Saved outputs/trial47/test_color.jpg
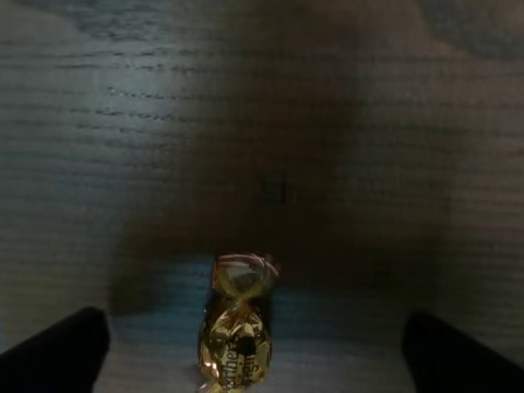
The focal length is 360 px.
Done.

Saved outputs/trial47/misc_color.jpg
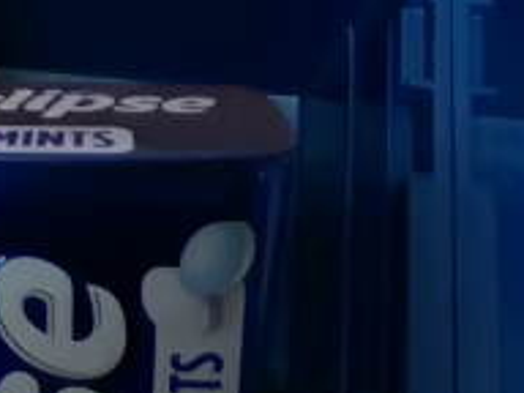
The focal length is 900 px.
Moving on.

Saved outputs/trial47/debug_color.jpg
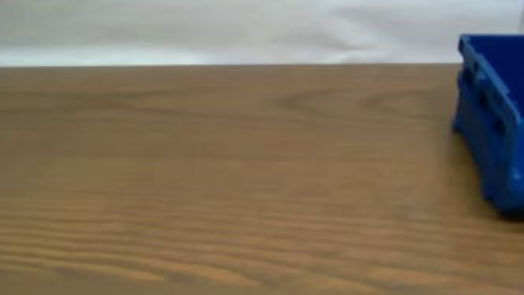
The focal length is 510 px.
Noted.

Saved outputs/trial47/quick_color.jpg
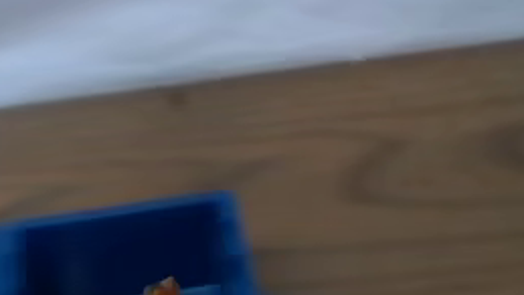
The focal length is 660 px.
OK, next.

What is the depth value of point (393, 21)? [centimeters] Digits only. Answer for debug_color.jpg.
58.7
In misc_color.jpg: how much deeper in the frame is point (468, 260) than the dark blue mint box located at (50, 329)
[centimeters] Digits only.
8.1
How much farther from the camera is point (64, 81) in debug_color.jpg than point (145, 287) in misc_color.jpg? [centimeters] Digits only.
54.9
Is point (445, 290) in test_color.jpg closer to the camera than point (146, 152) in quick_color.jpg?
Yep.
